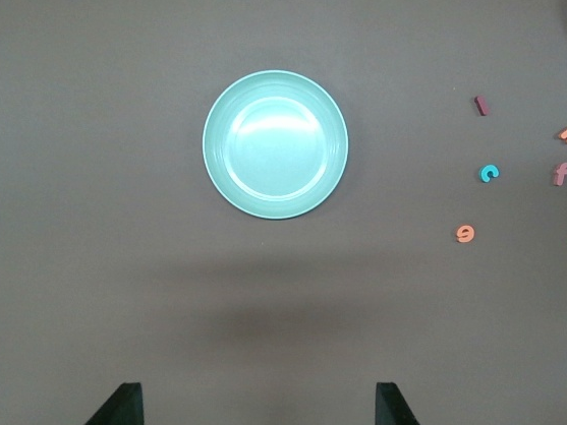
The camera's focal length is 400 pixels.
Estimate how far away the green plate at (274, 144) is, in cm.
52.9
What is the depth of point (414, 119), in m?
0.553
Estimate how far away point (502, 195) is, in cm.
57.4
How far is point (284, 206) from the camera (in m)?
0.556
